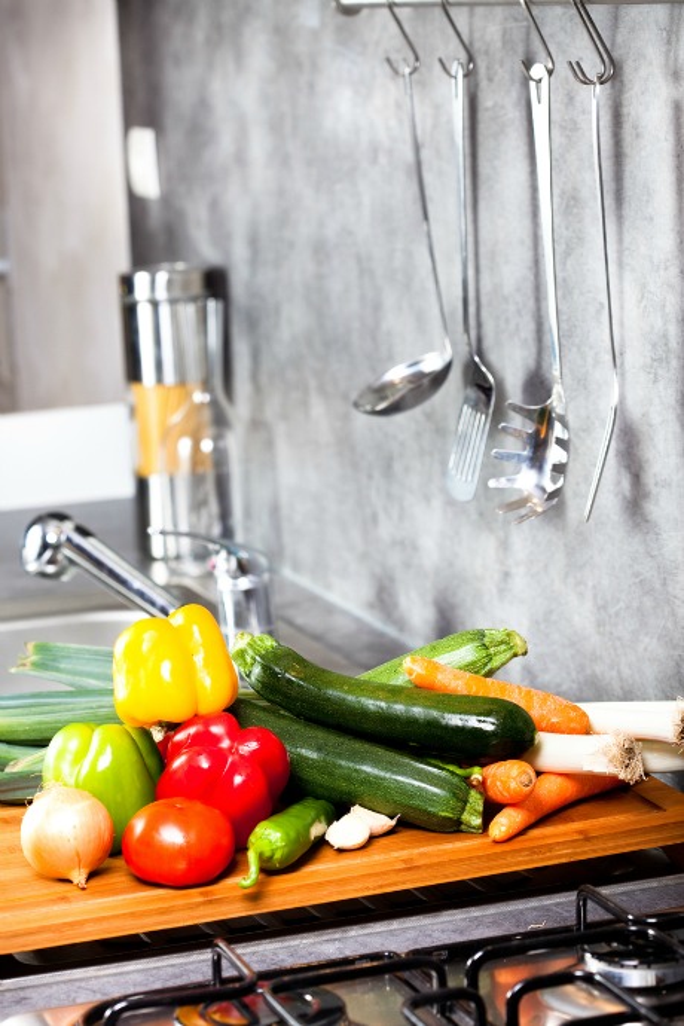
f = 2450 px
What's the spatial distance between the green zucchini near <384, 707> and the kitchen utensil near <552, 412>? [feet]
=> I get 0.9 ft.
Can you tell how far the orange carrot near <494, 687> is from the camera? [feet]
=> It's roughly 5.7 ft from the lens.
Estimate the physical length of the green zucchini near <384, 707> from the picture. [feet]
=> I'd put the green zucchini near <384, 707> at 0.7 ft.
